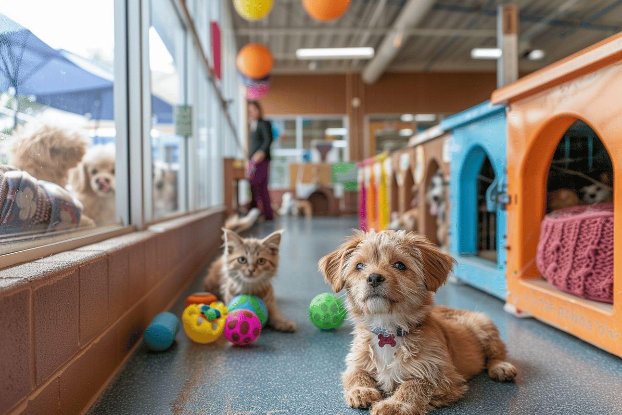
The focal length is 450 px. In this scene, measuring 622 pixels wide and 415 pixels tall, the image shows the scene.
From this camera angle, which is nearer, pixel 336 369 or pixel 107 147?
pixel 336 369

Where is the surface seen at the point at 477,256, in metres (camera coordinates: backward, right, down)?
(-3.14, 1.15, 0.34)

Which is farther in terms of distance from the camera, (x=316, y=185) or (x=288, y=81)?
(x=288, y=81)

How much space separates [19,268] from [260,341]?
1115 mm

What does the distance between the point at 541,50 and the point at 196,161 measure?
36.6 ft

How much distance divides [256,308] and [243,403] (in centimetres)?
70

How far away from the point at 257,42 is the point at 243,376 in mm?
11849

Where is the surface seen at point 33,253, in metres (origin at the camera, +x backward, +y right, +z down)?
(-1.24, -0.76, 0.13)

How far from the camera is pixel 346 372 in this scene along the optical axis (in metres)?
1.44

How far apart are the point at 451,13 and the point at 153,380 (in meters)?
10.4

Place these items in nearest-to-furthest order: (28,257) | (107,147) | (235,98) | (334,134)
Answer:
(28,257) → (107,147) → (235,98) → (334,134)

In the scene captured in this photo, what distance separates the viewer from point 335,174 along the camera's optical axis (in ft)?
37.2

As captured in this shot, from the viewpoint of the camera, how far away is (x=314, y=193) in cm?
1147

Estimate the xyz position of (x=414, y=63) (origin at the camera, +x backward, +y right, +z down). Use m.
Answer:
(-13.96, 3.19, -4.41)

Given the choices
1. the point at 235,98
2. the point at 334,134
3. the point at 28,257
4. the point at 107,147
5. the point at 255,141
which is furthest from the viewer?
the point at 334,134

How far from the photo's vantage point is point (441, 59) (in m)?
13.8

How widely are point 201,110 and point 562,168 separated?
3318 millimetres

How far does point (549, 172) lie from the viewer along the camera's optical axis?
2.70m

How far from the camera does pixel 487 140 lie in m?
2.70

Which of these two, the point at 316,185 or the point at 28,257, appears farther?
the point at 316,185

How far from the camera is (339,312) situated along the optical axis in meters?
2.04

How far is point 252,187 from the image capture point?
7.90m

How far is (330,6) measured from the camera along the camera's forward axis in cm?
485
